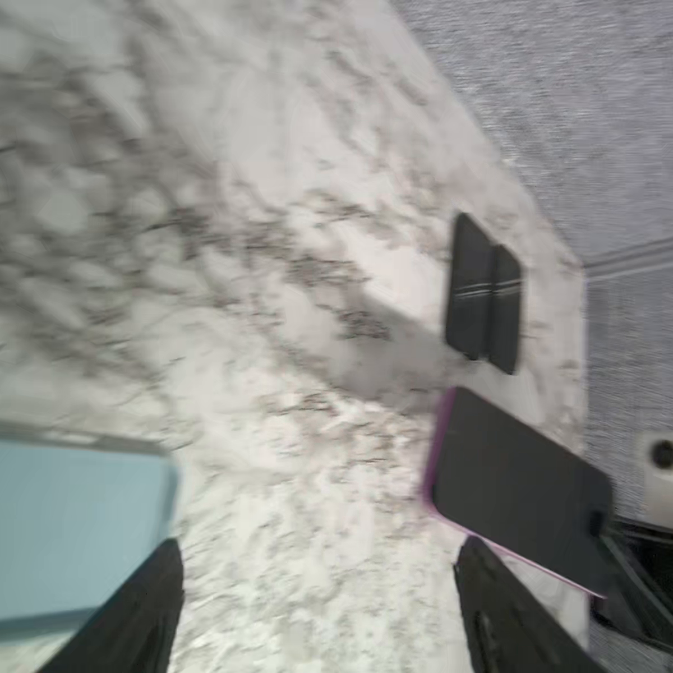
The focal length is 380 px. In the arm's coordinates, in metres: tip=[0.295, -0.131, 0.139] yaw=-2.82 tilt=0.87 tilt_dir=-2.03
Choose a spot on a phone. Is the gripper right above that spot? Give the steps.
Phone: at (506, 484)
Going straight down, the gripper lands at: (145, 472)
Gap right in the image ~ 0.165 m
Gap up in the image ~ -0.012 m
Image right, in the arm's axes = (cos(yaw), sin(yaw)) = (cos(-2.82), sin(-2.82)) = (-0.949, -0.316)
Image up, in the arm's axes = (-sin(yaw), cos(yaw)) = (0.316, -0.949)
Move = gap right * image right + gap up * image up = 0.165 * (-0.949, -0.316) + (-0.012) * (0.316, -0.949) = (-0.160, -0.041) m
Goal = tip + move = (0.295, -0.131) + (-0.160, -0.041) = (0.135, -0.172) m
Length of the move = sqrt((-0.160)**2 + (-0.041)**2) = 0.165 m
Lined up (within 0.02 m)? 0.165 >= 0.02, so no
